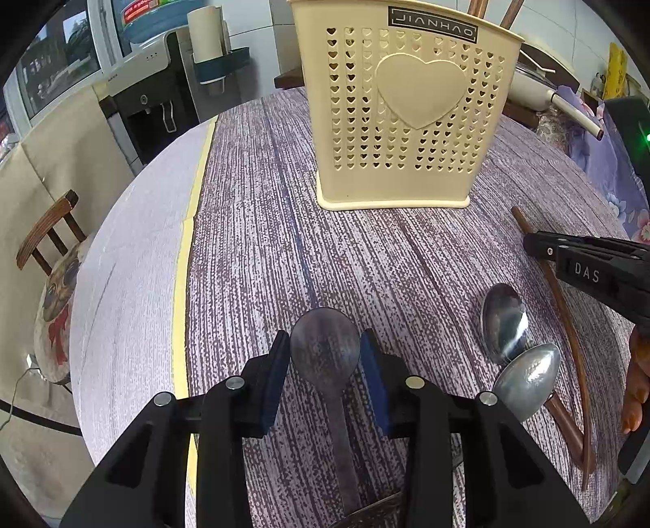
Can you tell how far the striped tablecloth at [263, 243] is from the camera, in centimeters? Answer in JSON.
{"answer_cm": 17}
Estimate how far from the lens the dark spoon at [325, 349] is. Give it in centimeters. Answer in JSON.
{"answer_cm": 12}
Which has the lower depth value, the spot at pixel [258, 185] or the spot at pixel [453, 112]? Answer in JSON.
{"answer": "spot at pixel [453, 112]"}
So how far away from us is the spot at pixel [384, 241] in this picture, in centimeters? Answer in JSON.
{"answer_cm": 17}
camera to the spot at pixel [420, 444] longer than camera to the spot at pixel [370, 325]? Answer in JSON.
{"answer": false}
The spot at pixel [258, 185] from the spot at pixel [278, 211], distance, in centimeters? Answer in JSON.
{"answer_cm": 5}
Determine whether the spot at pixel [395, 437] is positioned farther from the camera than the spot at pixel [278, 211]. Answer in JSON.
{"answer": false}
